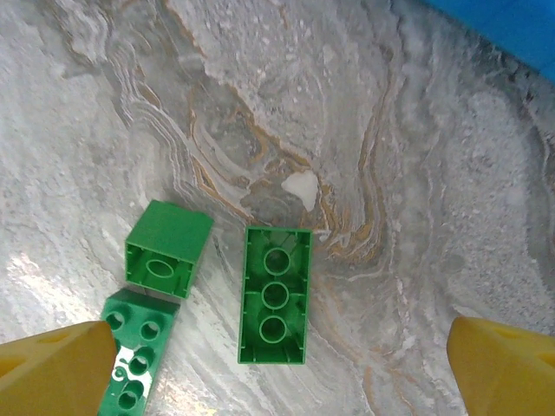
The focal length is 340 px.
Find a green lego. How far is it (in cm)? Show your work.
Pixel: (276, 275)
Opposite edges: (271, 362), (279, 228)
Size in the image = √((279 − 271)² + (362 − 228)²) = 134 px
Real size ≈ 6.3 cm
Depth = focal length × real size ÷ size in the image = 340 × 6.3 ÷ 134 = 16.0 cm
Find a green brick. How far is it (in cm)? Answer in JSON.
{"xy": [140, 318], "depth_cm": 15.5}
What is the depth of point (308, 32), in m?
0.186
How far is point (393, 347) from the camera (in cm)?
18.7
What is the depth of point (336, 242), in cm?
18.5
